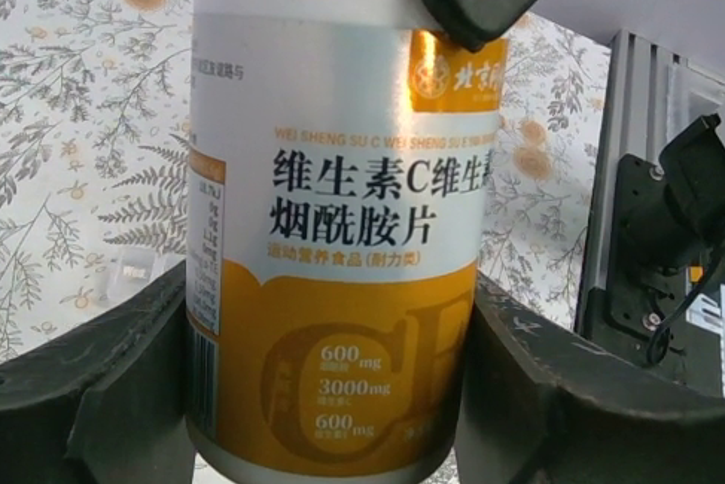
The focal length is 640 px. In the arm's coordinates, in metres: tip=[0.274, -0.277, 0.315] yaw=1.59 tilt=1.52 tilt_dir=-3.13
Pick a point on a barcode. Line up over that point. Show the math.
Barcode: at (203, 402)
Where the gripper would land: (325, 267)
Error right in the image: about -0.024 m
Error up in the image: about -0.040 m
Image right, in the arm's axes = (cos(yaw), sin(yaw)) = (cos(1.59), sin(1.59)) = (-0.019, 1.000)
Image up, in the arm's axes = (-sin(yaw), cos(yaw)) = (-1.000, -0.019)
Move = error right * image right + error up * image up = -0.024 * (-0.019, 1.000) + (-0.040) * (-1.000, -0.019) = (0.040, -0.023) m
Target = tip + move = (0.274, -0.277) + (0.040, -0.023) = (0.314, -0.300) m
Distance to move = sqrt(0.040^2 + (-0.023)^2) = 0.046 m
Lined up to begin with (within 0.02 m)? 0.046 >= 0.02, so no
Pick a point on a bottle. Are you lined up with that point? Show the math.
Bottle: at (347, 104)
Where the gripper would land: (325, 267)
Error right in the image: about -0.012 m (measured in the arm's xy plane; from this camera angle, the point appears right of the landing spot)
Error up in the image: about -0.016 m (measured in the arm's xy plane; from this camera angle, the point appears above the landing spot)
Image right, in the arm's axes = (cos(yaw), sin(yaw)) = (cos(1.59), sin(1.59)) = (-0.019, 1.000)
Image up, in the arm's axes = (-sin(yaw), cos(yaw)) = (-1.000, -0.019)
Move = error right * image right + error up * image up = -0.012 * (-0.019, 1.000) + (-0.016) * (-1.000, -0.019) = (0.016, -0.012) m
Target = tip + move = (0.274, -0.277) + (0.016, -0.012) = (0.290, -0.289) m
Distance to move = sqrt(0.016^2 + (-0.012)^2) = 0.02000 m
Lined up (within 0.02 m)? 0.02000 >= 0.02, so no
